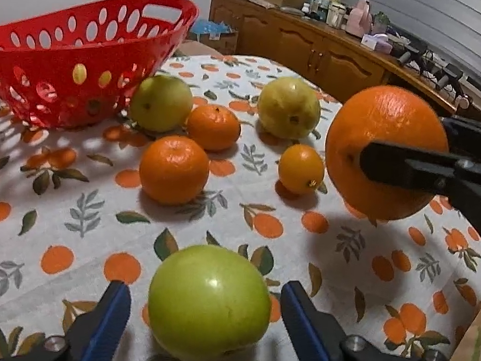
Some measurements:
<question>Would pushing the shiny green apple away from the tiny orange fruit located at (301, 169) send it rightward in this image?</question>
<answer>No</answer>
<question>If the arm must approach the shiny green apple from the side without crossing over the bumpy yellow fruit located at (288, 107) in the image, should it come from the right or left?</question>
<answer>Left</answer>
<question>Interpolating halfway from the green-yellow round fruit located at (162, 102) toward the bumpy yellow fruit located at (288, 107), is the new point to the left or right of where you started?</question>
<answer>Right</answer>
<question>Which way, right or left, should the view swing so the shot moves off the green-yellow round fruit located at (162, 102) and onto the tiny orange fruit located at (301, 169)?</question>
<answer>Right</answer>
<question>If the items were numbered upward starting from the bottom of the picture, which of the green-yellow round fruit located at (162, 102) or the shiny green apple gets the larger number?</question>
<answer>The green-yellow round fruit</answer>
